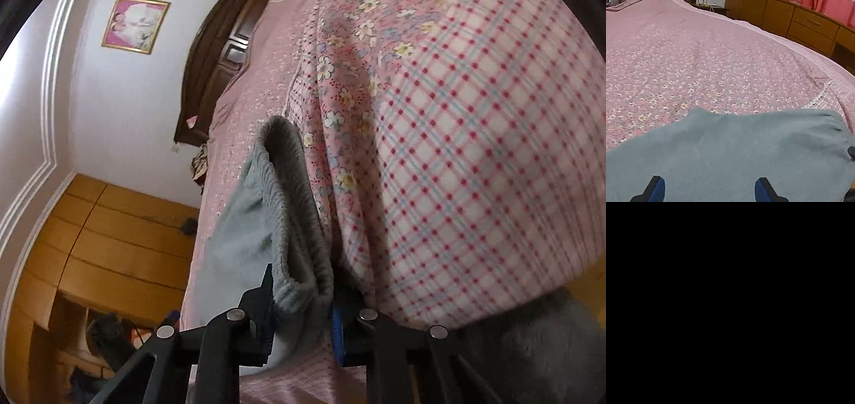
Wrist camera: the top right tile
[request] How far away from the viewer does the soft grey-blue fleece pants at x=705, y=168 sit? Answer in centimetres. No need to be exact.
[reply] The depth is 17 centimetres.
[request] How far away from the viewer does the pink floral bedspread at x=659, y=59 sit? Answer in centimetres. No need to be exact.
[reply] The depth is 36 centimetres.
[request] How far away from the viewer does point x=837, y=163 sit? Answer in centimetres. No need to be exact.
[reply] The depth is 22 centimetres.
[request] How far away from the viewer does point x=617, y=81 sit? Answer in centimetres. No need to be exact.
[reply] The depth is 27 centimetres.
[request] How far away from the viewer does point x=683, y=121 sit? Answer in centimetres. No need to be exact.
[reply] The depth is 21 centimetres.
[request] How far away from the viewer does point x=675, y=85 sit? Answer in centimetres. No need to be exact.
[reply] The depth is 29 centimetres.
